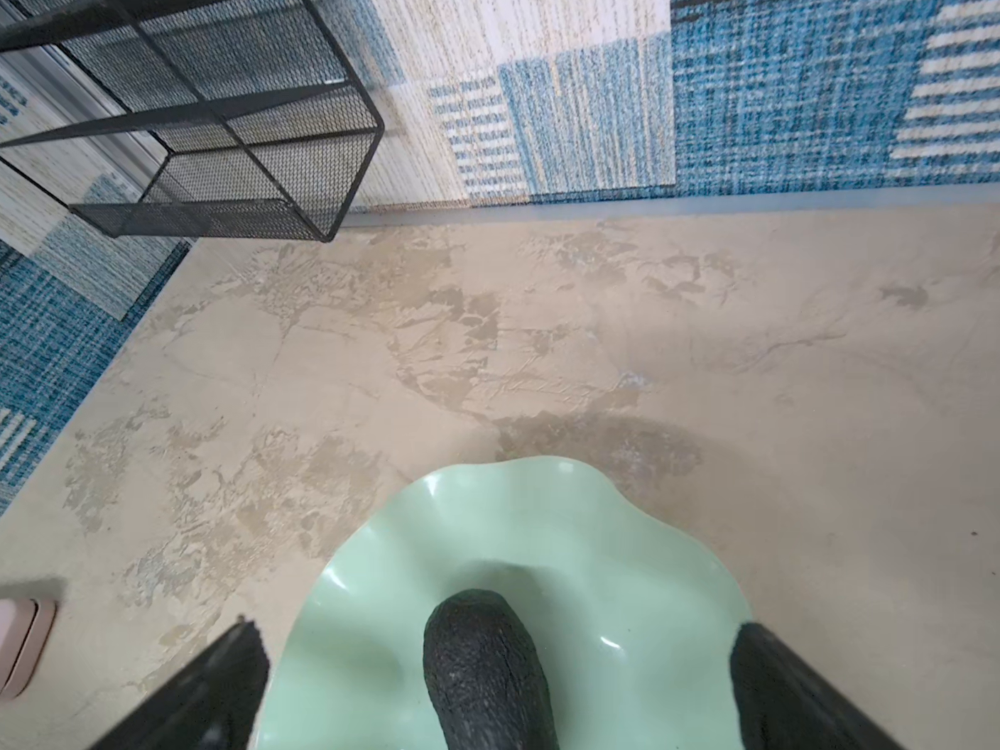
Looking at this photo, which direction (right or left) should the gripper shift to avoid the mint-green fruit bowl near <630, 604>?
left
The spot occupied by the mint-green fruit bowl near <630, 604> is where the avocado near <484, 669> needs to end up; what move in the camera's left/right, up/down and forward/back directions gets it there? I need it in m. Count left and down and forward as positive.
[-0.070, -0.020, 0.016]
